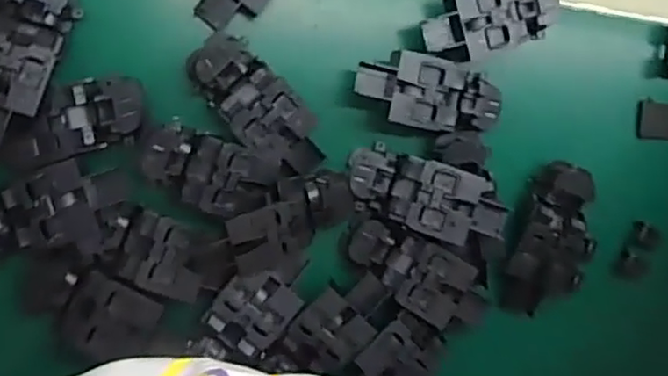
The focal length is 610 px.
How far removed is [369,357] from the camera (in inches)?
15.52

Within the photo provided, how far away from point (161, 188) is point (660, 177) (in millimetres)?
341

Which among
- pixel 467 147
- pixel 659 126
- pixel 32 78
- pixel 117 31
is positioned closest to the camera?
pixel 32 78

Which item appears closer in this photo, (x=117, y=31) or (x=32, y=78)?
(x=32, y=78)

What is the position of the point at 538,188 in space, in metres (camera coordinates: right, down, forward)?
(0.134, -0.001, 0.416)

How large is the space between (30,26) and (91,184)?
0.10 meters

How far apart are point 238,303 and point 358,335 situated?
77 mm

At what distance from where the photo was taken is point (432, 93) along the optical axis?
1.239ft

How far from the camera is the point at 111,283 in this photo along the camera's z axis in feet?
1.18

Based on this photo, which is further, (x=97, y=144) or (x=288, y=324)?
(x=288, y=324)

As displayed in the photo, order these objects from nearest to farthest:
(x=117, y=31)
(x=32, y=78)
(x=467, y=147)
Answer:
(x=32, y=78), (x=117, y=31), (x=467, y=147)

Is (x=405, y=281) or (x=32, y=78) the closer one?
(x=32, y=78)

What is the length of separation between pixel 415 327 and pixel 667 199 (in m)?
0.21

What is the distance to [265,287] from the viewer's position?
383 mm

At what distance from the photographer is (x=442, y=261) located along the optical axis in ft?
1.31

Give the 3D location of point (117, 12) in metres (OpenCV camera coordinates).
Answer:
(-0.131, -0.106, 0.355)

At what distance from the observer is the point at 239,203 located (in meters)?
0.37

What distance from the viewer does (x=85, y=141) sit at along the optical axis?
13.44 inches

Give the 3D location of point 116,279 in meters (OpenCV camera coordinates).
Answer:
(-0.127, 0.053, 0.359)

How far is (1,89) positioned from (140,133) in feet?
0.26

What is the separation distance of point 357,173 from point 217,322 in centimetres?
12.4

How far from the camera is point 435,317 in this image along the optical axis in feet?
1.31

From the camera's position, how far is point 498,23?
379 millimetres
